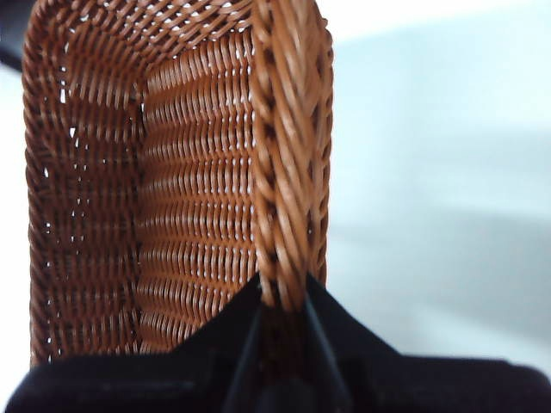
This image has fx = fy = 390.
**Question:** Okay, the spot at pixel (459, 201) versus the spot at pixel (266, 348): which one's closer to the camera? Tell me briefly.
**Answer:** The spot at pixel (266, 348) is nearer the lens.

**Question:** the camera and the spot at pixel (133, 341) more than 15 cm apart? Reply YES or NO.
**Answer:** YES

**Question:** How distant is the spot at pixel (133, 341) from the spot at pixel (342, 301)? (in cm) Tell me briefly.
**Answer:** approx 14.2 cm

**Question:** Does the camera see the spot at pixel (499, 227) at a greater distance than the spot at pixel (345, 331)? Reply YES or NO.
**Answer:** YES

**Question:** how much farther is the spot at pixel (342, 301) compared to the spot at pixel (288, 302)
(in cm) Tell me briefly.
**Answer:** Just about 17.2 cm.

**Question:** What distance separates the spot at pixel (288, 302) from the spot at pixel (266, 348)? (in cm) Tell me briefly.
**Answer:** About 1.5 cm, straight-line.

